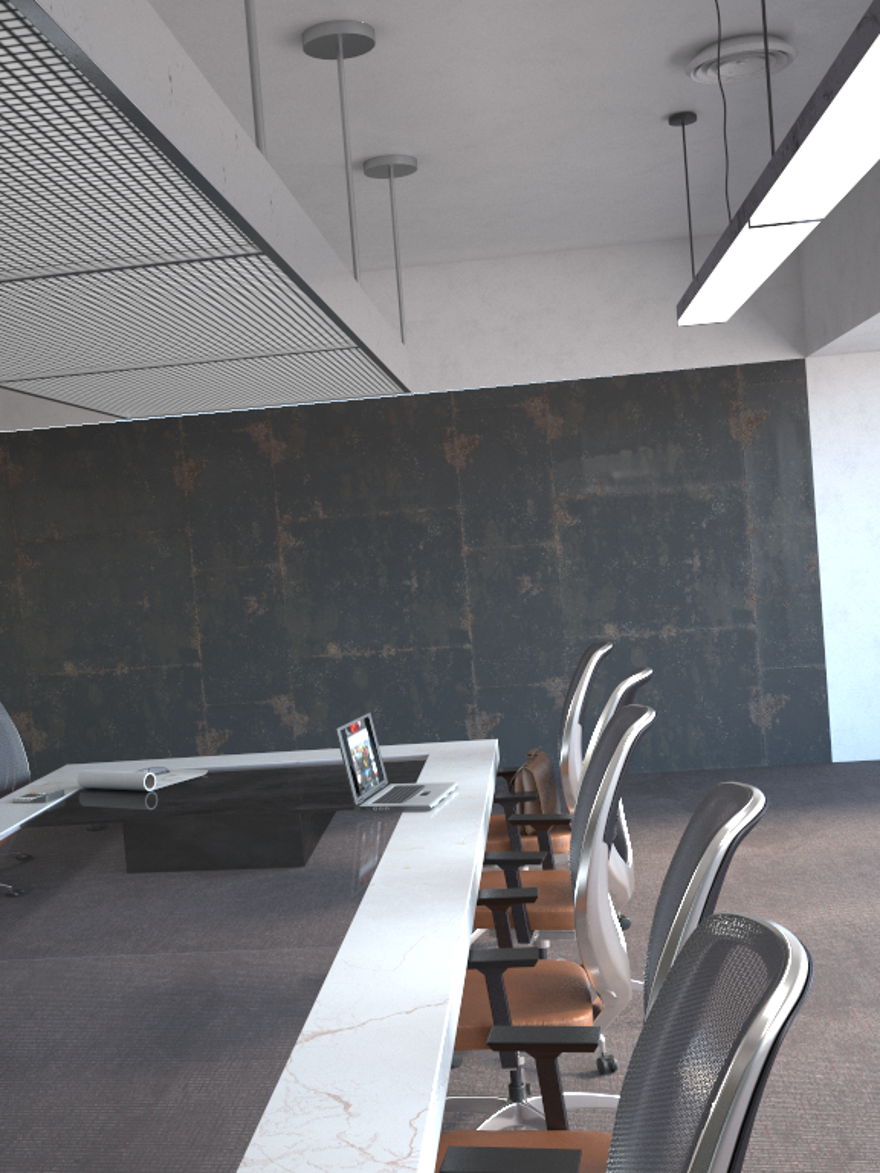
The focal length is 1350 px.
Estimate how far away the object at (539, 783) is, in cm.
531.2
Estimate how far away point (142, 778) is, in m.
5.349
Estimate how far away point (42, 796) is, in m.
5.140
